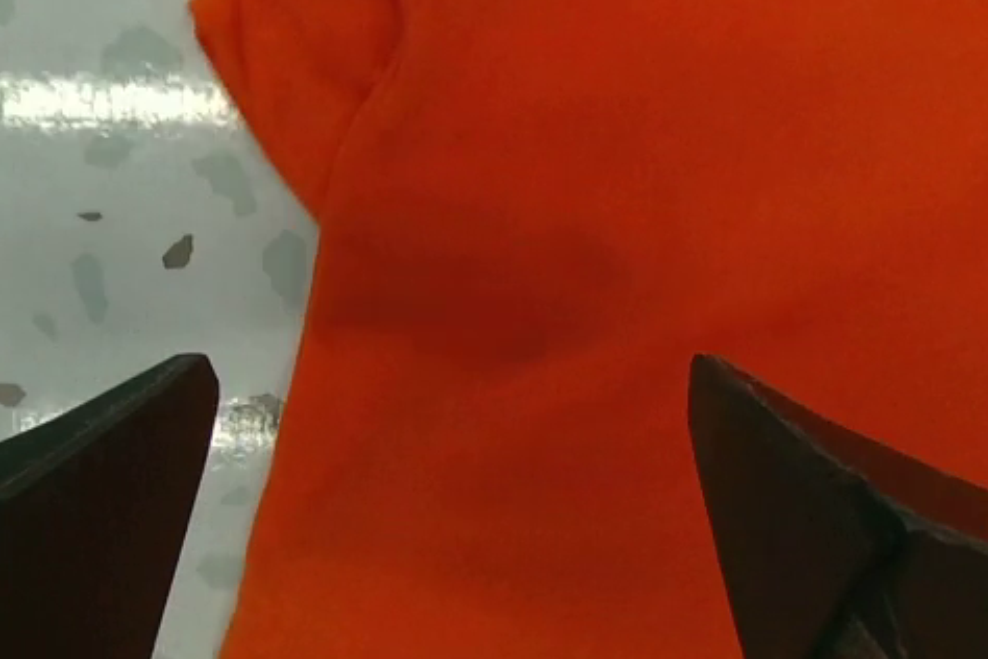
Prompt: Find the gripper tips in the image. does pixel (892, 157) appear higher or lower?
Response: Higher

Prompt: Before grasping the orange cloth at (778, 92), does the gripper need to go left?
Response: Nope

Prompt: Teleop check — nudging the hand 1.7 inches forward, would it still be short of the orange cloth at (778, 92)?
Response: Yep

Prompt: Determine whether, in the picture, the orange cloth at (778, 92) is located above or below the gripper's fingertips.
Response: Above

